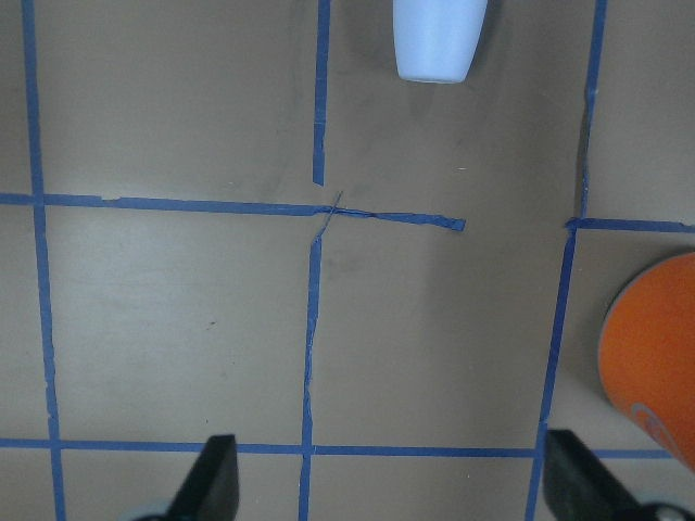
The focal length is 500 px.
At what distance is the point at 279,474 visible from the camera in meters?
0.51

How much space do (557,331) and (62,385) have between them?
0.48 m

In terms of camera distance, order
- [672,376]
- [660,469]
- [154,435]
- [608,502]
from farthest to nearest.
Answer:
[660,469] → [154,435] → [672,376] → [608,502]

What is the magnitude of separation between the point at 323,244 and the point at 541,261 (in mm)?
206

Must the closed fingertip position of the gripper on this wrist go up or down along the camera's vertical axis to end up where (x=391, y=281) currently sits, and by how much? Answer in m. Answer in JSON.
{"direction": "up", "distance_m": 0.040}

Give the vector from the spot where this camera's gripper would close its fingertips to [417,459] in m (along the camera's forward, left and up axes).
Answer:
(0.350, -0.057, -0.142)

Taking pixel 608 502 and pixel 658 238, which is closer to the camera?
pixel 608 502

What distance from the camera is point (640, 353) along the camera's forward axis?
42.0 centimetres

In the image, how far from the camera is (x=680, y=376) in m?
0.37

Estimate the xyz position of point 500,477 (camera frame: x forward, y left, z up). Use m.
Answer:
(0.519, -0.156, -0.221)

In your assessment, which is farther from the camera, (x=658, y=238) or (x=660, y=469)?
(x=660, y=469)

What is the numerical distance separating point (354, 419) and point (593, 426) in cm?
24.5

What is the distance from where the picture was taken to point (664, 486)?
531mm

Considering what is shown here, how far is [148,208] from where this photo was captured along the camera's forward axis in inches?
17.59

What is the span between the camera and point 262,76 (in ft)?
1.41

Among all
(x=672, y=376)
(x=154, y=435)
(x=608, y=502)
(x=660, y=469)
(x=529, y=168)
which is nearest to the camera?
(x=608, y=502)

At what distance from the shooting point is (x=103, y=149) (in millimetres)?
435

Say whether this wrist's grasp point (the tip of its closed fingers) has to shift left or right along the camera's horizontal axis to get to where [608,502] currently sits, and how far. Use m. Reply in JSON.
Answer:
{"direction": "right", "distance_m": 0.045}

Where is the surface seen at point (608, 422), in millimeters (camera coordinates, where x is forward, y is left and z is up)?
(513, -265, -164)

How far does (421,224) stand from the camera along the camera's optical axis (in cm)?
46.2

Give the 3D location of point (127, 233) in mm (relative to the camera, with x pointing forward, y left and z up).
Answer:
(450, 198, 25)

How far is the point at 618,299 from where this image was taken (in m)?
0.47

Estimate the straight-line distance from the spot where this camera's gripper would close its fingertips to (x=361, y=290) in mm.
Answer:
313

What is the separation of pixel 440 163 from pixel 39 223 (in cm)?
35.9

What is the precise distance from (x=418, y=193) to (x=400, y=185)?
0.02 meters

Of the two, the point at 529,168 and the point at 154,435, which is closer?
the point at 529,168

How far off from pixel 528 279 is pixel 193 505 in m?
0.42
